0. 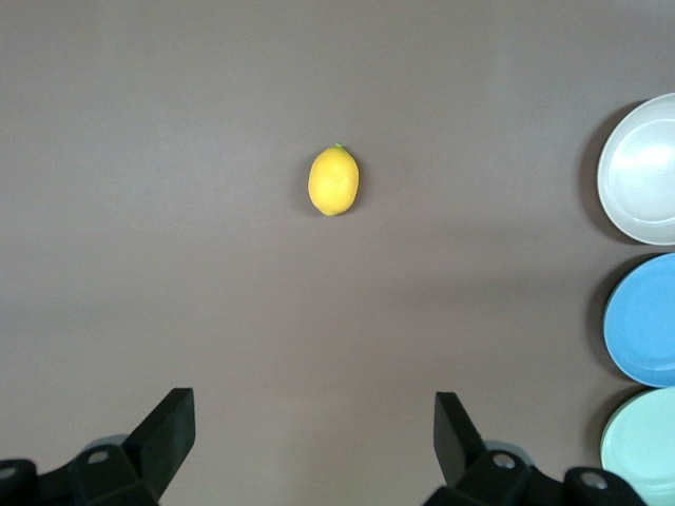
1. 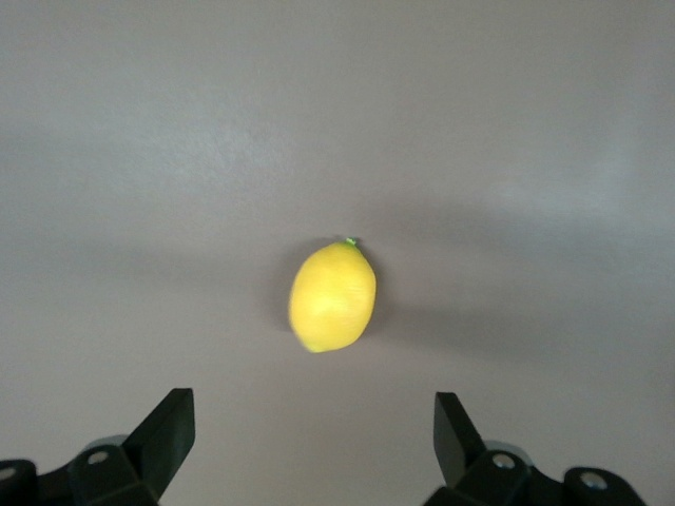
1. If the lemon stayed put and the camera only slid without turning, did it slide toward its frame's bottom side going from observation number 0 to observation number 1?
no
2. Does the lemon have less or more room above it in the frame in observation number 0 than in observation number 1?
less
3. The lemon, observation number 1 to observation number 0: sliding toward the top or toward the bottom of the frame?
toward the top
